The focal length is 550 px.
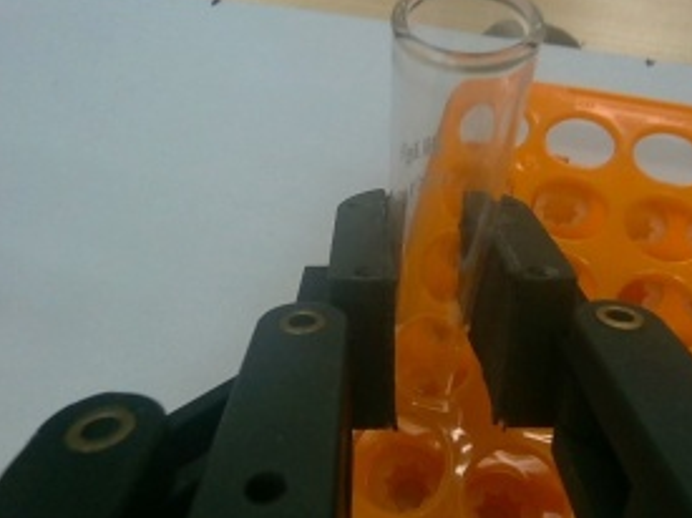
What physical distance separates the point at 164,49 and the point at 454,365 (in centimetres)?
22.2

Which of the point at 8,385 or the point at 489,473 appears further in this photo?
the point at 8,385

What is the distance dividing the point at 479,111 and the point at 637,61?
199 mm

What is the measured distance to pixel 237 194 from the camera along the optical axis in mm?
207

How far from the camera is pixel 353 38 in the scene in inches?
9.62

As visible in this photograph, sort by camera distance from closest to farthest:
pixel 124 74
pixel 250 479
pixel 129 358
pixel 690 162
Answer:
pixel 250 479 → pixel 690 162 → pixel 129 358 → pixel 124 74

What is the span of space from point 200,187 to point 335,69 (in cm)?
7.9

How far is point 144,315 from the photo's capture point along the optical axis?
18.6cm

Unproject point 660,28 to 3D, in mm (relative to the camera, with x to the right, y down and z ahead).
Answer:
(154, -113, 252)

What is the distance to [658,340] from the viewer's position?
0.218ft

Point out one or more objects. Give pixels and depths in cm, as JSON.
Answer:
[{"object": "upright tube", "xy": [461, 132], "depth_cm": 6.4}]

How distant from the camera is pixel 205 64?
0.247 meters

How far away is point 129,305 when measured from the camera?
0.188 meters

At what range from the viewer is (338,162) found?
8.22 inches

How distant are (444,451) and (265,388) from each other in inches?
1.80

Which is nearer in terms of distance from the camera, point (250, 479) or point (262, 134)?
point (250, 479)

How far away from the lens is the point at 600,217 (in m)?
0.128

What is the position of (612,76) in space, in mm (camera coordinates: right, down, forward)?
(110, -75, 214)
